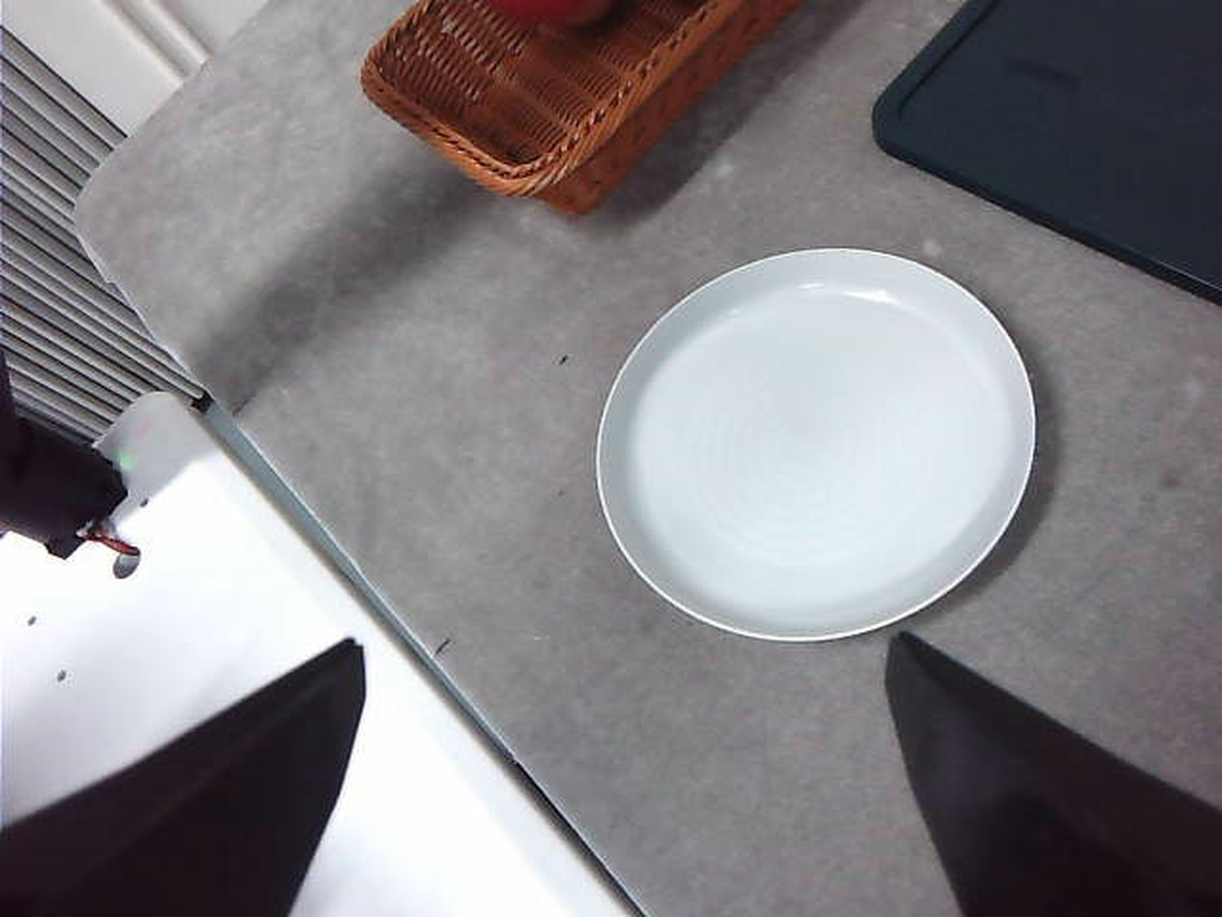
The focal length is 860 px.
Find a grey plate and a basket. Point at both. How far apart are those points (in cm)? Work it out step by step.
Grey plate: pixel (816, 438), depth ≈ 38.1 cm
Basket: pixel (554, 86), depth ≈ 53.5 cm
Gap in the image plane ≈ 25.6 cm
Depth gap = 53.5 − 38.1 = 15.4 cm
Distance = √(gap in the image plane² + depth gap²) = √(25.6² + 15.4²) = 29.9 cm
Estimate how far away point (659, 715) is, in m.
0.360
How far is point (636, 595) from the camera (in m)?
0.385
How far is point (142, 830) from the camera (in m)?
0.076
